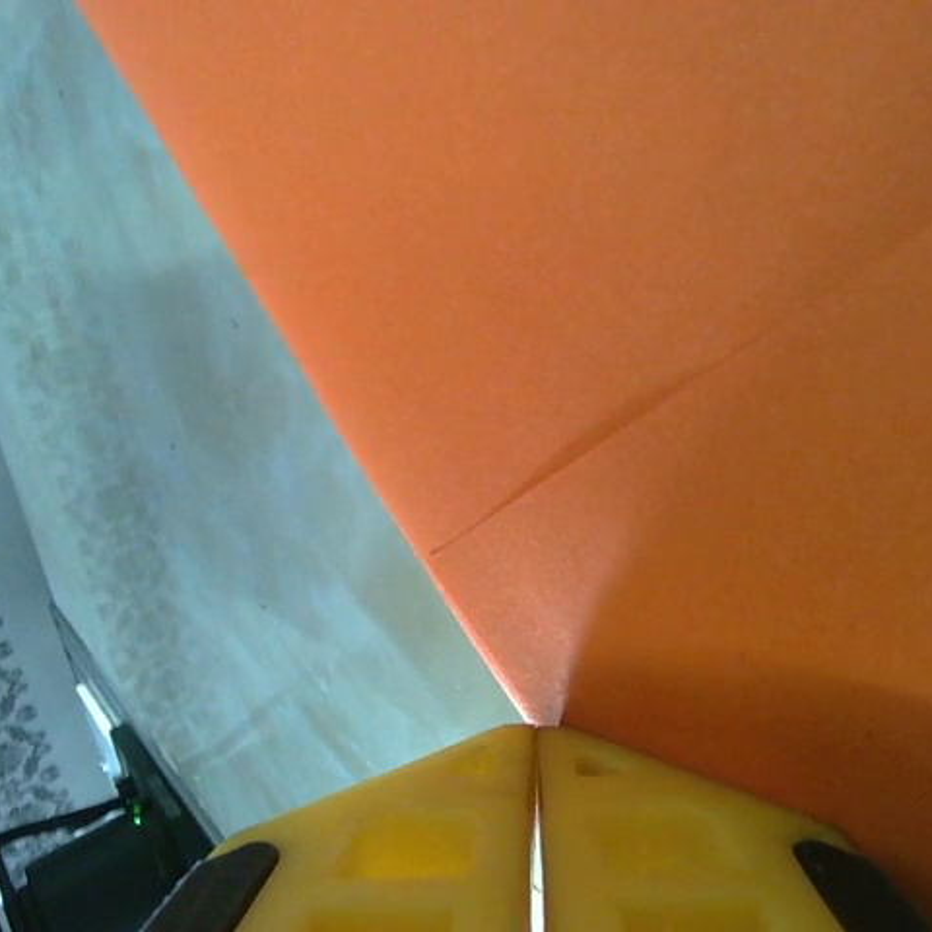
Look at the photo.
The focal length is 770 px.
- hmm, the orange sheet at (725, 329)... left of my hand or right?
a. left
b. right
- b
